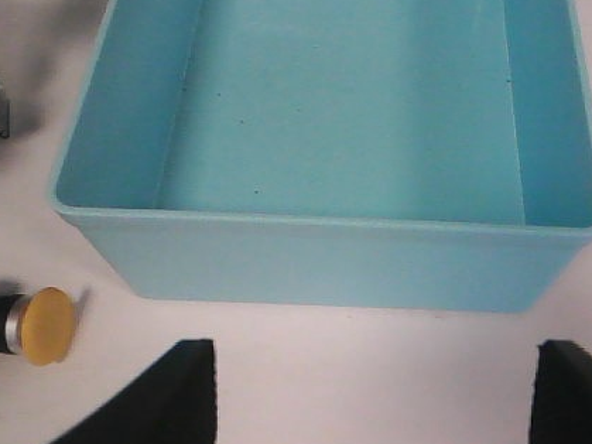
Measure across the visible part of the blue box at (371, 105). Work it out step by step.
Real span ~ 23.4 cm
Opposite edges: (81, 105), (589, 105)
Span in pixels = 589 - 81 = 508 px
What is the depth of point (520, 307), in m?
0.373
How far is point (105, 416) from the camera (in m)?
0.086
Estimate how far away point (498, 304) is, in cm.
36.9
